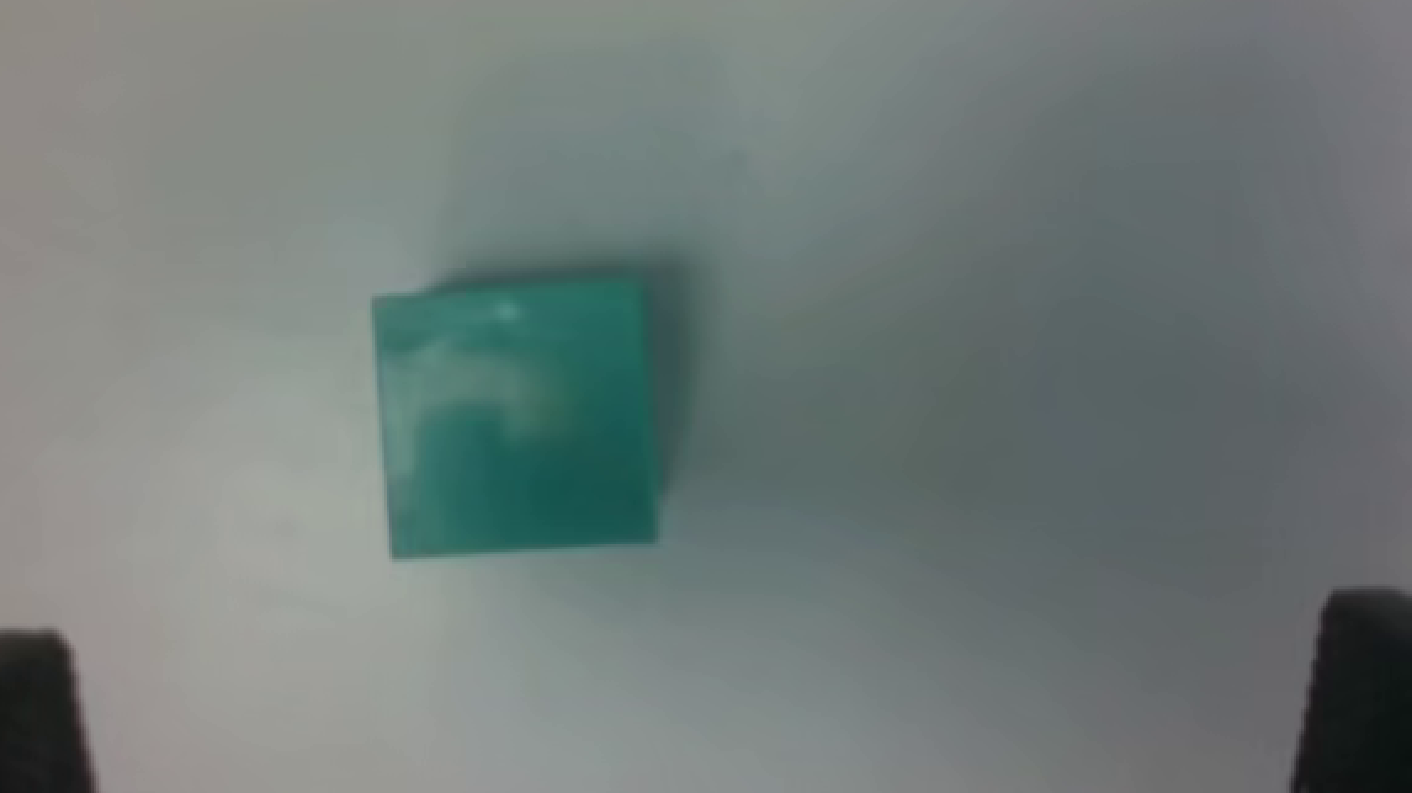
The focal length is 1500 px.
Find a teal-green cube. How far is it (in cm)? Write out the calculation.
Pixel: (516, 419)
Edge pixels: (380, 427), (655, 404)
Size in the image = √((655 − 380)² + (427 − 404)²) = 276 px
Real size ≈ 4.1 cm
Depth = focal length × real size / size in the image = 1500 × 4.1 / 276 = 22.3 cm
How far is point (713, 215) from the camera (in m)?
0.264
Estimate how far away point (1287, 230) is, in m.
0.263
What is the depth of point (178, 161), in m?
0.266
